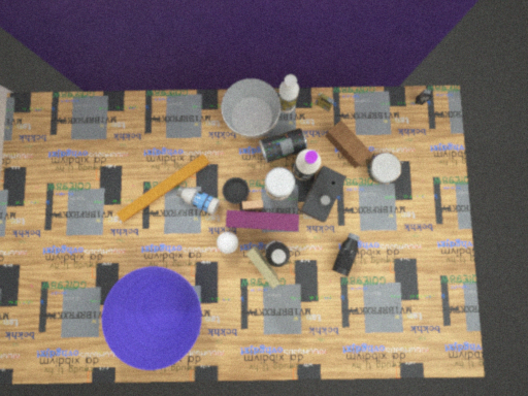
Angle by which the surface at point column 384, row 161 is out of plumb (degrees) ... 90
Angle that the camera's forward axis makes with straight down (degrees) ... 6
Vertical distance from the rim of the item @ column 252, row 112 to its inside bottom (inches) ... 2.7
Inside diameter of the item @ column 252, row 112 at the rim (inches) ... 6.0
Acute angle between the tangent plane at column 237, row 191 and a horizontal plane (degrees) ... 0
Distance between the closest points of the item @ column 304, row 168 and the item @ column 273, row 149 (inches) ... 0.5
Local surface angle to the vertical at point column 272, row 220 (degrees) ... 90
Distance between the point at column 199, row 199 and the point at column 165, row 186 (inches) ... 4.5
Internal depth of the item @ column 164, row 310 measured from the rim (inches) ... 4.5
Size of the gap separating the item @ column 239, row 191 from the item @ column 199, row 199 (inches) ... 0.5
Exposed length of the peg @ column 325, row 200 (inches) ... 0.7
